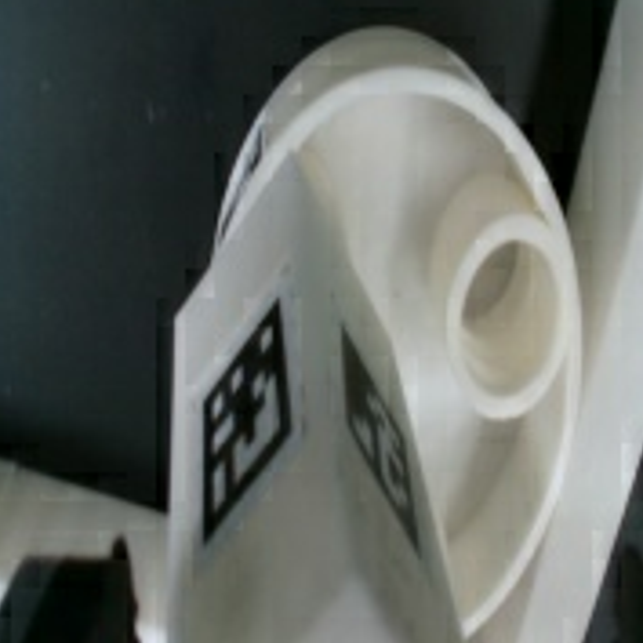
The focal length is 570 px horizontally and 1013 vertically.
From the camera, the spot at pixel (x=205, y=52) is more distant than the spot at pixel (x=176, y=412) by 41 millimetres.
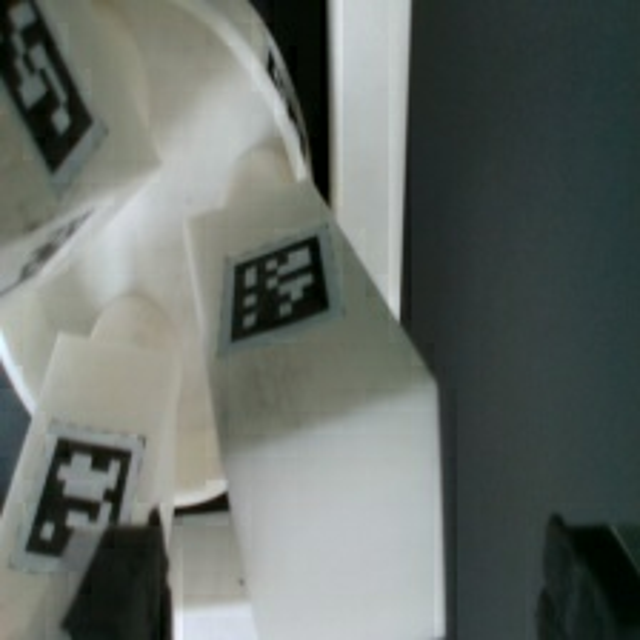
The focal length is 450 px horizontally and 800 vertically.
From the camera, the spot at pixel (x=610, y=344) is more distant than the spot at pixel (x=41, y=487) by 73 millimetres.
